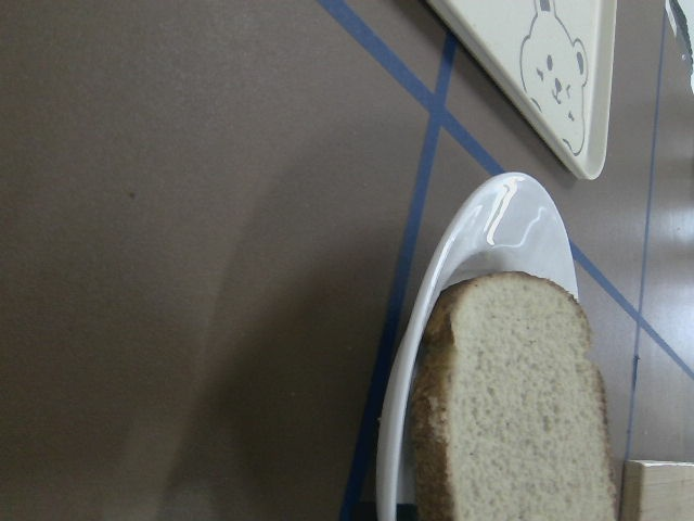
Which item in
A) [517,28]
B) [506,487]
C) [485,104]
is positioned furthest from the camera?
[517,28]

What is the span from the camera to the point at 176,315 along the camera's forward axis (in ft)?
0.486

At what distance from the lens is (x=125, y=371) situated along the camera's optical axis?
0.452 ft

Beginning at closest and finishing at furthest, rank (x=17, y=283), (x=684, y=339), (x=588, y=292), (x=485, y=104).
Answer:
(x=17, y=283), (x=485, y=104), (x=588, y=292), (x=684, y=339)

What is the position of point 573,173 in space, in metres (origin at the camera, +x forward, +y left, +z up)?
(0.363, -0.163, 0.065)

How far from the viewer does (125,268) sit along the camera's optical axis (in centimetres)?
13.8

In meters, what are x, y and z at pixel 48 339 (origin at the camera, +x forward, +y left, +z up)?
(0.124, 0.074, -0.019)

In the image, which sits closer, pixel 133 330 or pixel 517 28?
pixel 133 330

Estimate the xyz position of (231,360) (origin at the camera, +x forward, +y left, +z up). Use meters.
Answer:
(0.162, 0.037, -0.032)

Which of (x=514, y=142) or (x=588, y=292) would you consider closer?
(x=514, y=142)

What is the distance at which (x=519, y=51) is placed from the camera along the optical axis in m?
0.307

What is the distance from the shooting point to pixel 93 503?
0.433 ft

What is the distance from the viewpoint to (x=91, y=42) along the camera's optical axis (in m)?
0.131

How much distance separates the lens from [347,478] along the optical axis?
19.8 cm

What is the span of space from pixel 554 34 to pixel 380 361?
27.1cm

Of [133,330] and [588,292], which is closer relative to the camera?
[133,330]

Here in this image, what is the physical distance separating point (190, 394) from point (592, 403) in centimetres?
17.3

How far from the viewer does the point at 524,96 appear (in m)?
0.296

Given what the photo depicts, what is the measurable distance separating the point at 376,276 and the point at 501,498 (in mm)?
94

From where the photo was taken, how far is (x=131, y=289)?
0.139 metres

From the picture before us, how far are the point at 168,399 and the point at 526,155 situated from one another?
0.858ft

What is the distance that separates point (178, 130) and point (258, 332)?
69 mm

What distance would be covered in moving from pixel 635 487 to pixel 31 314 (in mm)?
523
